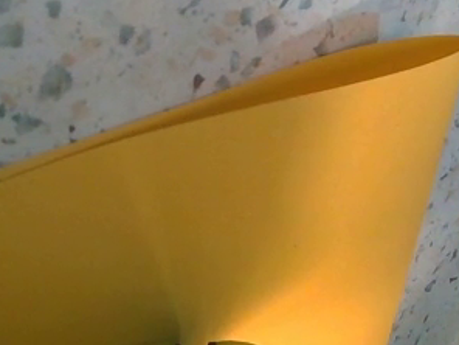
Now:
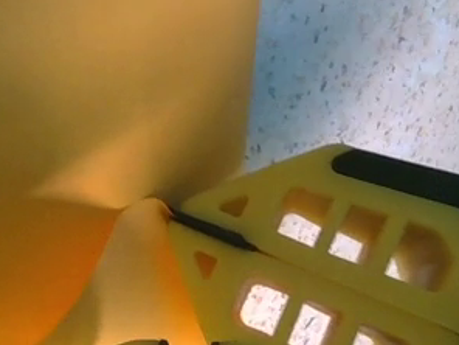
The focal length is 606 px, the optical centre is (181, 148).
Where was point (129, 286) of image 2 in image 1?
out of view
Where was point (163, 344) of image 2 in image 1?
on the gripper
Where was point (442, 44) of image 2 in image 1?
out of view
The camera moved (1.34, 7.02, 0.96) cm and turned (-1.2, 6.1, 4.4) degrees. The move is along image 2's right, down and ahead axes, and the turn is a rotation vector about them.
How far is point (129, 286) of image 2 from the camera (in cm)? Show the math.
Same point in image 1: out of view, so can't triangulate
Estimated depth ≈ 12.9 cm
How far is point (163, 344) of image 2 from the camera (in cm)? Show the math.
Same point in image 1: it moves with the camera, so can't triangulate
Estimated depth ≈ 9.0 cm
